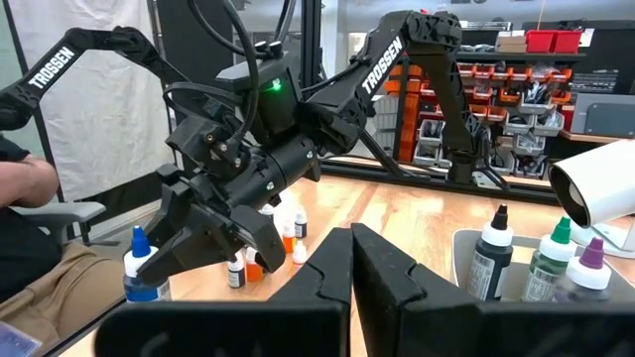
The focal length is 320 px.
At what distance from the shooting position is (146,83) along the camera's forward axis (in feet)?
7.52

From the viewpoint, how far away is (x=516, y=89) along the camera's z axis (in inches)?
76.53

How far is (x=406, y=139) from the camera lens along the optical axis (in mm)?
2580

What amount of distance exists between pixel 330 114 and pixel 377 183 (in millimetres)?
431

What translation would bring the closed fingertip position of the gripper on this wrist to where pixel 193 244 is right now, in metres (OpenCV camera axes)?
(-0.116, 0.036, 0.161)

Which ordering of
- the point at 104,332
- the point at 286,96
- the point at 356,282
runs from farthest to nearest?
the point at 286,96 → the point at 356,282 → the point at 104,332

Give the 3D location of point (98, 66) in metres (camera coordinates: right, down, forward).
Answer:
(-1.358, -0.697, 1.966)

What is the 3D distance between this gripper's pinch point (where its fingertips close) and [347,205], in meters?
0.52

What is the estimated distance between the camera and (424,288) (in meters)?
0.06

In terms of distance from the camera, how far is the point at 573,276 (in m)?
0.27

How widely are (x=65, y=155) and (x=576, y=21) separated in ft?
15.65

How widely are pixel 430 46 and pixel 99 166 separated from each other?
2.21 meters

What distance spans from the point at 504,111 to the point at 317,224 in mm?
1937

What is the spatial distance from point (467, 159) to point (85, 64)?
2190mm

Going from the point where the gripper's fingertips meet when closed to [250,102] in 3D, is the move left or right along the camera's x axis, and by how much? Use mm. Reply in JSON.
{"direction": "left", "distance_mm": 68}

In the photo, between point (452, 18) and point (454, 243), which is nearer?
point (454, 243)

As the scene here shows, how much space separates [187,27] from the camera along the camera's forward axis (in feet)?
8.34

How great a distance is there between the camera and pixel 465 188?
69.7 cm

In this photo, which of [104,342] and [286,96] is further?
[286,96]

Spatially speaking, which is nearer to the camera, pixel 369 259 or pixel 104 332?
pixel 104 332

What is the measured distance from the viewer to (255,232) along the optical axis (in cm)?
23.3

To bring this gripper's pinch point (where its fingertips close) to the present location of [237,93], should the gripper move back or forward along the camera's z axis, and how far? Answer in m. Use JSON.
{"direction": "forward", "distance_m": 0.163}

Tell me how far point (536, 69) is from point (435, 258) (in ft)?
6.41

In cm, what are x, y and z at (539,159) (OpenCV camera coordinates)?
(136.3, -12.8, 197.2)

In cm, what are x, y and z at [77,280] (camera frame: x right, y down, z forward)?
(-34.6, 14.4, 45.7)

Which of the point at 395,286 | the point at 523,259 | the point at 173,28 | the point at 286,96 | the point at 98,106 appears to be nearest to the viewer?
the point at 395,286

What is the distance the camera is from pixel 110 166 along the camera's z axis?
210.0 cm
